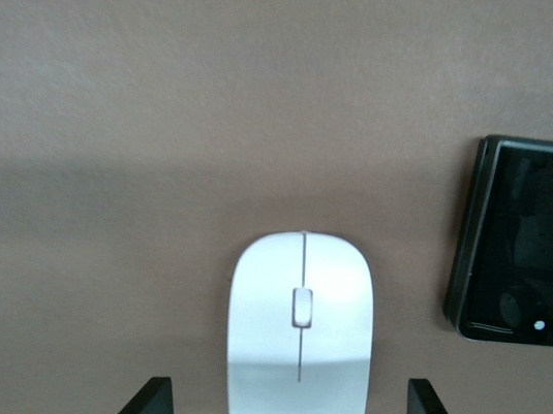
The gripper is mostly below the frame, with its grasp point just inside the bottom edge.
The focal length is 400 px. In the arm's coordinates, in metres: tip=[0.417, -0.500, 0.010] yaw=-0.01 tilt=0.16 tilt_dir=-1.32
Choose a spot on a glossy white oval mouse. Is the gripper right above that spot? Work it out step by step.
Glossy white oval mouse: at (300, 344)
Going straight down, the gripper lands at: (290, 403)
Offset right in the picture ≈ 0.006 m
Offset up in the picture ≈ 0.030 m
Picture right, in the arm's axes = (cos(yaw), sin(yaw)) = (cos(-0.01), sin(-0.01)) = (1.000, -0.010)
Picture up, in the arm's axes = (-sin(yaw), cos(yaw)) = (0.010, 1.000)
Move = offset right * picture right + offset up * picture up = 0.006 * (1.000, -0.010) + 0.030 * (0.010, 1.000) = (0.006, 0.030) m
Target = tip + move = (0.417, -0.500) + (0.006, 0.030) = (0.423, -0.470) m
Length of the move = sqrt(0.006^2 + 0.030^2) = 0.031 m
Lined up (within 0.02 m)? 0.031 >= 0.02, so no
